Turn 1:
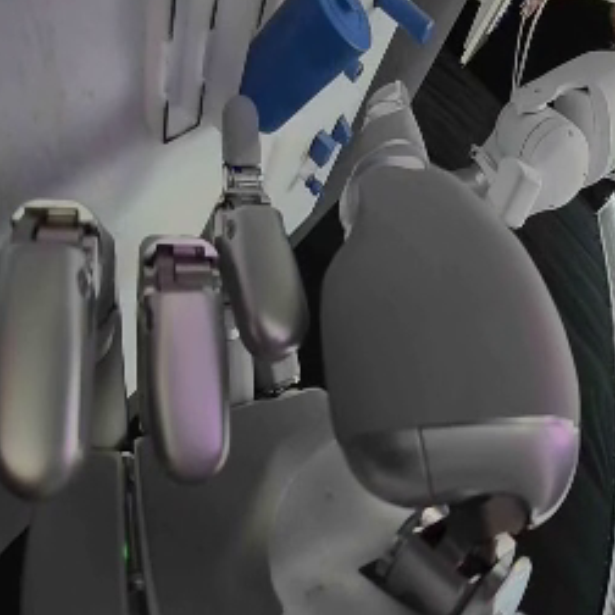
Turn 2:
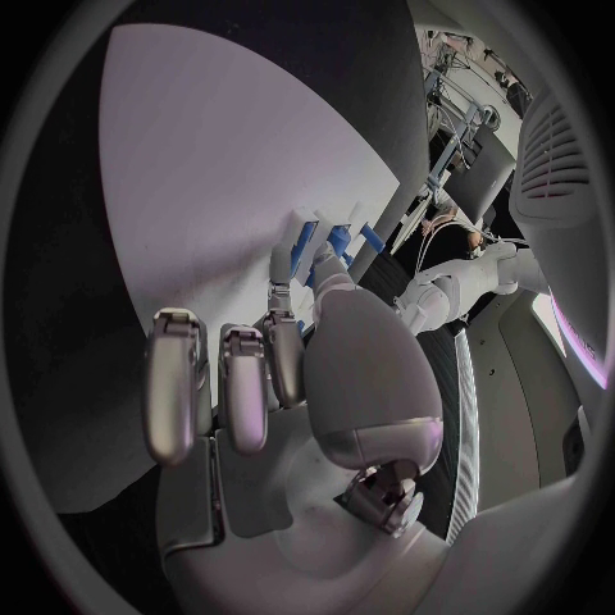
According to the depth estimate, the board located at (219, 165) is 6 cm from the camera.
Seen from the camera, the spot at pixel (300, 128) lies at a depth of 8 cm.
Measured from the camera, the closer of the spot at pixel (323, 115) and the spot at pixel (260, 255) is the spot at pixel (323, 115).
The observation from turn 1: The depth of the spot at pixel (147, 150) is 12 cm.
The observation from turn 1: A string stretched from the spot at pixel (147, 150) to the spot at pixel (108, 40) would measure 5 cm.
